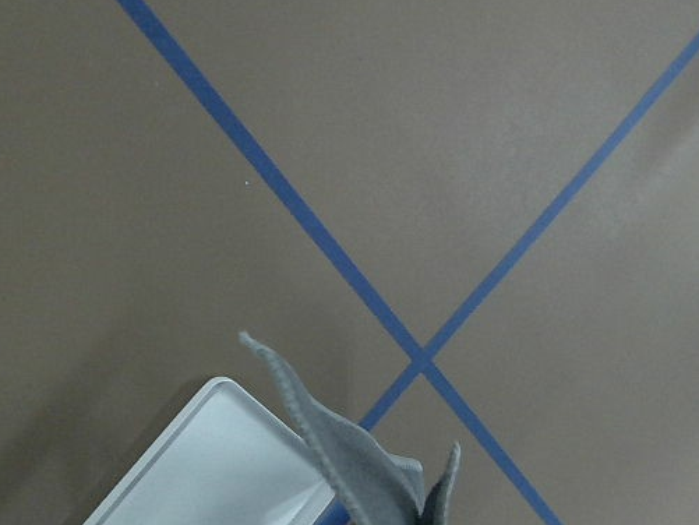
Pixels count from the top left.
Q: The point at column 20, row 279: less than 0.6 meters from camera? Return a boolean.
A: True
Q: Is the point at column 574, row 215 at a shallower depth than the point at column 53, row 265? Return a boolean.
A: False
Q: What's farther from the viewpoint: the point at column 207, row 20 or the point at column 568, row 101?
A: point at column 568, row 101
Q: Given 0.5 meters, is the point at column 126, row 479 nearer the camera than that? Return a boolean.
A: True
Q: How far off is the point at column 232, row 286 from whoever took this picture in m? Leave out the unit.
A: 0.342
